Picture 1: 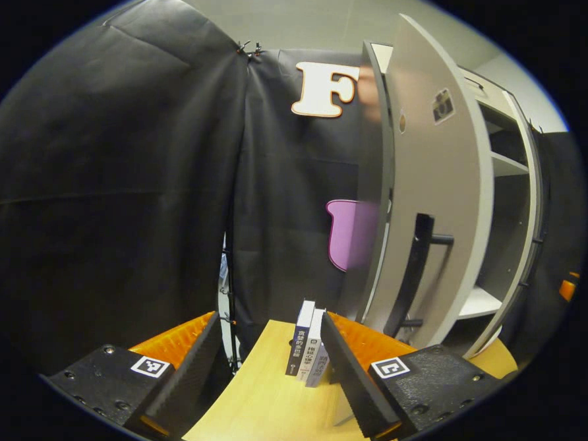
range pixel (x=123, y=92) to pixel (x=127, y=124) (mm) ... 71
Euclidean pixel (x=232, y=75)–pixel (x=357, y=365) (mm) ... 822
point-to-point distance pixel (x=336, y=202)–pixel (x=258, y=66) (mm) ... 720
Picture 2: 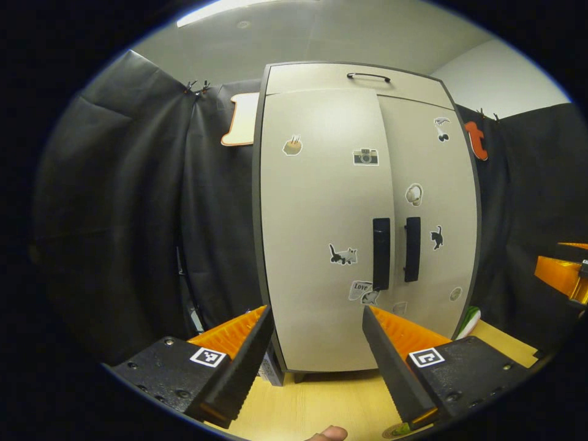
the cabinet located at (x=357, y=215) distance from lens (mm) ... 327
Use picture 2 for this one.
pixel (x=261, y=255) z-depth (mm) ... 354
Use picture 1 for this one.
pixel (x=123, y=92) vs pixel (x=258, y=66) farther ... pixel (x=258, y=66)
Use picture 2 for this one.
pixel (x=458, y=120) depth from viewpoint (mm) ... 300
